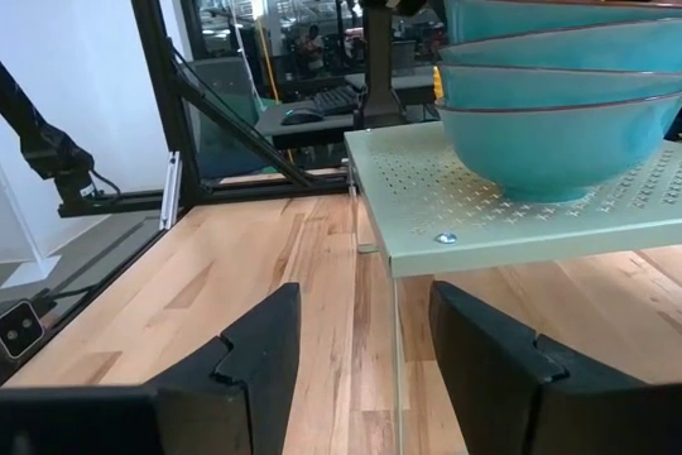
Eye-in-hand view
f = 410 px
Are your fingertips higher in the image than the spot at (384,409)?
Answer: Yes
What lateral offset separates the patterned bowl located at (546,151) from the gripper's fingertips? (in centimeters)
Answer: Right: 9 cm
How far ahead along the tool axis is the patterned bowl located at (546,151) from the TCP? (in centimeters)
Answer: 9 cm
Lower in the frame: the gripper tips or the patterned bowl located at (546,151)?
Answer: The gripper tips
